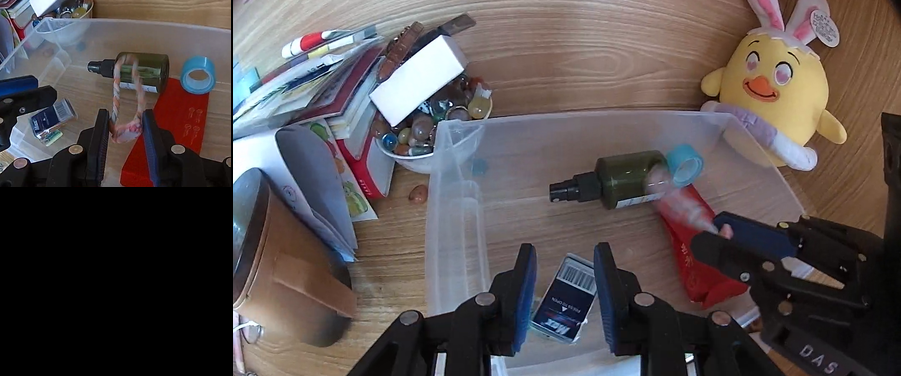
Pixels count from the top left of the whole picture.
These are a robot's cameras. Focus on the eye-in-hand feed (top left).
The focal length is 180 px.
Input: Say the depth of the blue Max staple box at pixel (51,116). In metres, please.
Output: Around 0.181 metres.
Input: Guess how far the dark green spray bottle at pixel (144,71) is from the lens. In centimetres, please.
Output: Its depth is about 18.0 centimetres.
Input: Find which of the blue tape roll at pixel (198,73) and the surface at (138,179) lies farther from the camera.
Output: Probably the blue tape roll at pixel (198,73).
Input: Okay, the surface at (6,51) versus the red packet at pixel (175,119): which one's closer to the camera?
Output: I'd say the red packet at pixel (175,119).
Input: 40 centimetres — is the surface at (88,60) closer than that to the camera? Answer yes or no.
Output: yes
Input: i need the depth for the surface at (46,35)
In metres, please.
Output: 0.227 metres.
